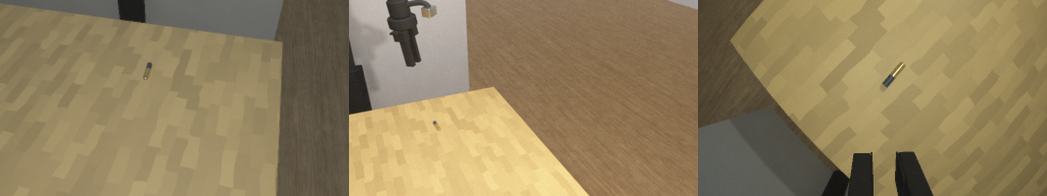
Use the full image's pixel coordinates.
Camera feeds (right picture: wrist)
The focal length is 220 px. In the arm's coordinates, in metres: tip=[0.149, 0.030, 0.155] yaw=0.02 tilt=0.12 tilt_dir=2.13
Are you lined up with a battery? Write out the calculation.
Battery: pixel (894, 74)
Going straight down, the gripper lands at: (883, 114)
Error right in the image ≈ 0.018 m
Error up in the image ≈ 0.063 m
Image right, in the arm's axes = (cos(yaw), sin(yaw)) = (cos(0.02), sin(0.02)) = (1.000, 0.020)
Image up, in the arm's axes = (-sin(yaw), cos(yaw)) = (-0.020, 1.000)
Move = error right × image right + error up × image up = 0.018 × (1.000, 0.020) + 0.063 × (-0.020, 1.000) = (0.017, 0.063) m
Target = tip + move = (0.149, 0.030) + (0.017, 0.063) = (0.166, 0.093) m
Length of the move = √(0.017² + 0.063²) = 0.065 m
Lined up (within 0.02 m)? 0.065 ≥ 0.02, so no
